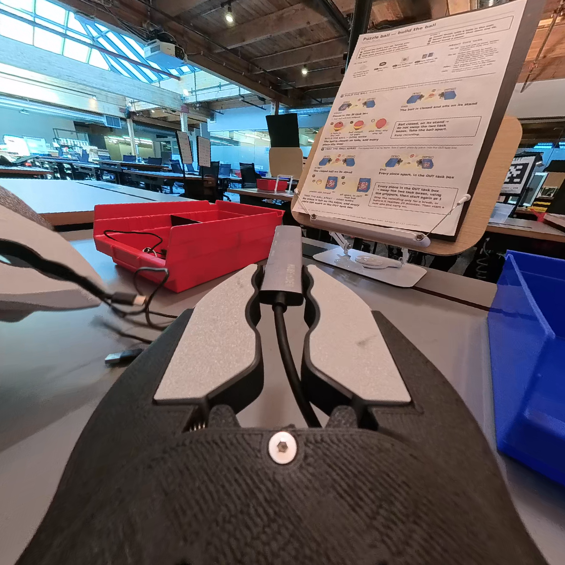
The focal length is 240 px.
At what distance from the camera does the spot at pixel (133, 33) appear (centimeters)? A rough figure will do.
about 405 cm
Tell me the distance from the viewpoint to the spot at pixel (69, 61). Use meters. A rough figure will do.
about 4.89 m
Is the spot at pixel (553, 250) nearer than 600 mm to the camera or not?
no
